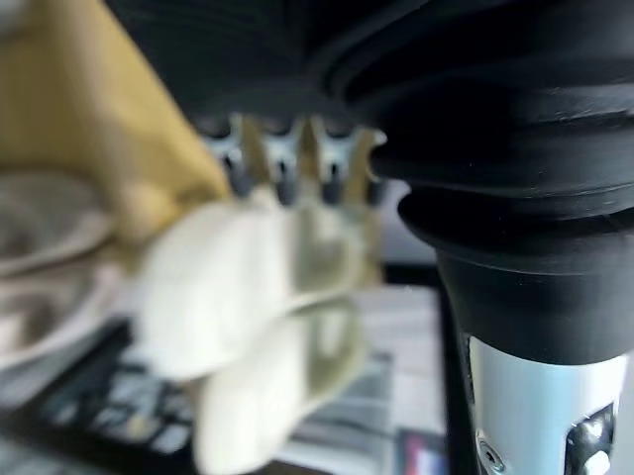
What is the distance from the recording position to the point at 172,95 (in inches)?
3.33

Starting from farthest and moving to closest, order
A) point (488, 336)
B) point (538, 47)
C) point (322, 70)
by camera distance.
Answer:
point (488, 336) → point (322, 70) → point (538, 47)

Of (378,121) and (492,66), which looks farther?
(378,121)

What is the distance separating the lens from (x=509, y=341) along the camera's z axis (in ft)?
0.292

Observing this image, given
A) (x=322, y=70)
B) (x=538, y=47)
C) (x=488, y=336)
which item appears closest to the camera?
(x=538, y=47)

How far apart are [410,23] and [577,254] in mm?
54

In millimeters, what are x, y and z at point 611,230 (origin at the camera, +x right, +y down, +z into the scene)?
(58, -5, 63)

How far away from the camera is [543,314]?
0.256 ft

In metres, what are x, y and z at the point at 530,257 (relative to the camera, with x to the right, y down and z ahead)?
(0.043, 0.001, 0.064)

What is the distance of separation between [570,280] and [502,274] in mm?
13

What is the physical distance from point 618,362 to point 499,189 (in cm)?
6.6

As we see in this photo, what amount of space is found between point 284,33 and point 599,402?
125 mm

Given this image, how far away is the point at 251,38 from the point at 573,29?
56 mm

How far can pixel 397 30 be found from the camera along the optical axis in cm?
5.6

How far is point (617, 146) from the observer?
53 millimetres

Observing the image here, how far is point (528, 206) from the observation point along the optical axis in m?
0.064

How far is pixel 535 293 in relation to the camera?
0.076m

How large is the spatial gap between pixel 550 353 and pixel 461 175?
5.8 centimetres

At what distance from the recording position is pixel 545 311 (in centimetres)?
7.7

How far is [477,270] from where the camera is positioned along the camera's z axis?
83 millimetres

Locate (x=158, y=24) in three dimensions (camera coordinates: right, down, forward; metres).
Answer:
(-0.034, -0.048, 0.064)

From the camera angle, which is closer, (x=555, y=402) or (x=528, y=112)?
(x=528, y=112)
